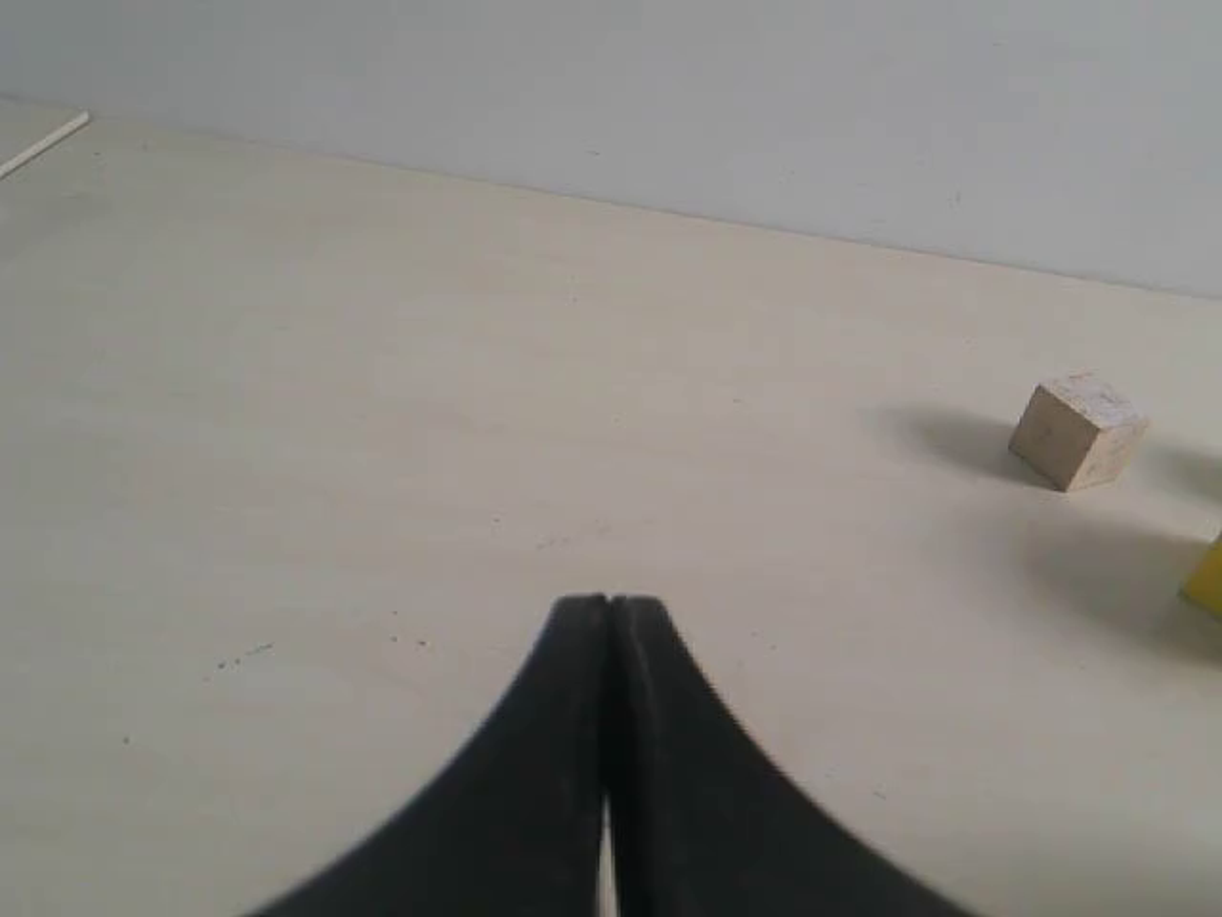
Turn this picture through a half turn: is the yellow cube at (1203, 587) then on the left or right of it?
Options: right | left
left
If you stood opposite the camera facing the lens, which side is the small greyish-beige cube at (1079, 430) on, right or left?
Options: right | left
left
